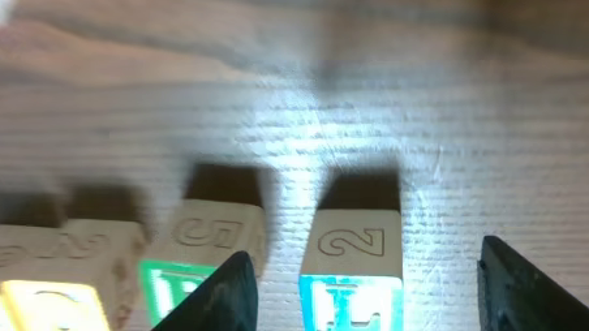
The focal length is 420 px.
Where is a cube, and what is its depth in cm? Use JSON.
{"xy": [352, 265], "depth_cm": 12.3}
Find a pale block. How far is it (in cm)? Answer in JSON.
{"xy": [71, 291], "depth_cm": 13.1}
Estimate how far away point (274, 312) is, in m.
0.17
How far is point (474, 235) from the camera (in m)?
0.15
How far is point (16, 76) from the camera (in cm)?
13.3
